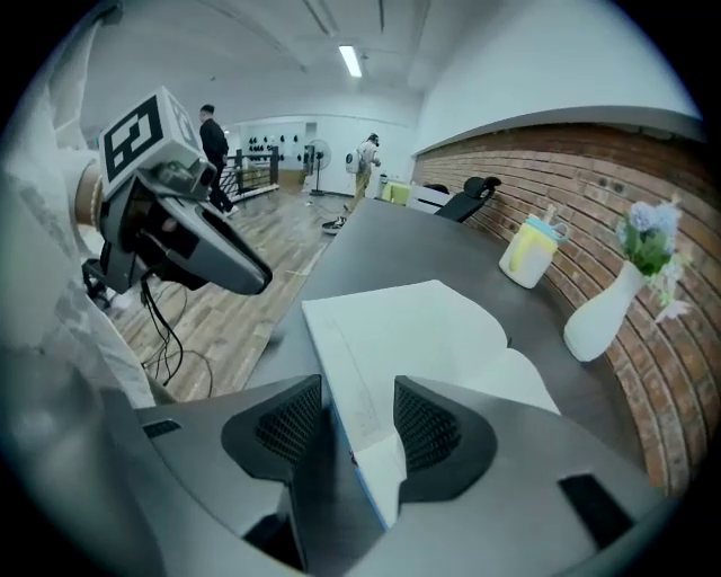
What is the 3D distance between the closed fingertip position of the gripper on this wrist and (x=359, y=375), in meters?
0.018

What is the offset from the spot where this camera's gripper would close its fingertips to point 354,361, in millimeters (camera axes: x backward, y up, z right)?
(-22, -1, 4)

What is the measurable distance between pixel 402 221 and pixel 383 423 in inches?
21.84

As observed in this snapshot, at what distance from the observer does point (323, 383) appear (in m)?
0.125

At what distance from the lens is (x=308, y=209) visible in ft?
9.837

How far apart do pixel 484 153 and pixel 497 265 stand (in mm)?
1268

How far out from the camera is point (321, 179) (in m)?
4.092

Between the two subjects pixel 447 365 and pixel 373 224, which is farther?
pixel 373 224

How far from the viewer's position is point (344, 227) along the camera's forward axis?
39.2 cm

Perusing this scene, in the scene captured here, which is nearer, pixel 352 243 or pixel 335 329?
pixel 335 329

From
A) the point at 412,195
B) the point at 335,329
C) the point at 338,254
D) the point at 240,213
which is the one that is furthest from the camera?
the point at 240,213

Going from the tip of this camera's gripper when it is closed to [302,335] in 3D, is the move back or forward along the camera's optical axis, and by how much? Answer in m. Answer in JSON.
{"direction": "forward", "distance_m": 0.051}

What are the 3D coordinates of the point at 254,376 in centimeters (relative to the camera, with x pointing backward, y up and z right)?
(-11.9, -6.9, -8.6)

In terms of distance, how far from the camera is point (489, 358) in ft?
0.497

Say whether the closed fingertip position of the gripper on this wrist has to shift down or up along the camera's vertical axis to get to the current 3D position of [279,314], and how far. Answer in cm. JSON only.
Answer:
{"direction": "down", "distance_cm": 9.6}

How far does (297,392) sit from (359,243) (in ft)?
0.965

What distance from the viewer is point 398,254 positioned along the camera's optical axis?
324 millimetres

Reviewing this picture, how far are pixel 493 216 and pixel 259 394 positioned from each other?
1.299 meters

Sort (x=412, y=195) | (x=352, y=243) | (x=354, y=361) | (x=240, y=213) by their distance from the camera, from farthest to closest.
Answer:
(x=240, y=213) > (x=412, y=195) > (x=352, y=243) > (x=354, y=361)

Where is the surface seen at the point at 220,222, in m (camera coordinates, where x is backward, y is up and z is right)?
(-0.136, 0.071, -0.139)

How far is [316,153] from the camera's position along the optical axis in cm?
369.3

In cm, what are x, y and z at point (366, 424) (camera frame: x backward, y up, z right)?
(-9.6, -8.7, 0.6)

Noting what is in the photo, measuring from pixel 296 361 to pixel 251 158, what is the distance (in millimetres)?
5333

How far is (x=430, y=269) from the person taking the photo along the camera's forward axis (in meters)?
0.298

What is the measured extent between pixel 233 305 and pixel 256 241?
106.0cm

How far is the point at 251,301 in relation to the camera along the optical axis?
1.115 m

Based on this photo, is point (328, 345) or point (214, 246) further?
point (328, 345)
